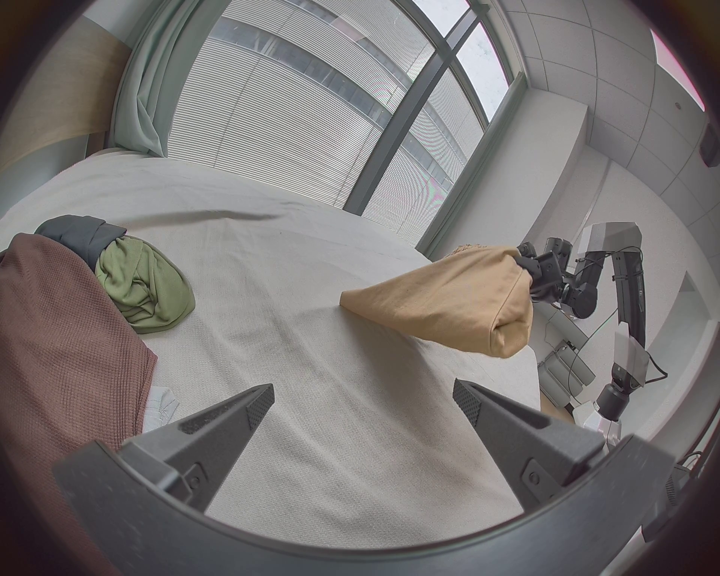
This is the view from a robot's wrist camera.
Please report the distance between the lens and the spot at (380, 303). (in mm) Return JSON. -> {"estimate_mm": 277}
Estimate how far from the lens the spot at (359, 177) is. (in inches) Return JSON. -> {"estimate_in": 52.7}
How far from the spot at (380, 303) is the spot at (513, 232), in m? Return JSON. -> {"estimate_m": 2.026}
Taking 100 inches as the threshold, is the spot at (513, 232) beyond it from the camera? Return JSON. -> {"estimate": false}
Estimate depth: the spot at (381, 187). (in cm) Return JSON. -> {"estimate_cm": 142.9}
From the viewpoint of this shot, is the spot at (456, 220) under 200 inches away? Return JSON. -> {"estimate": true}
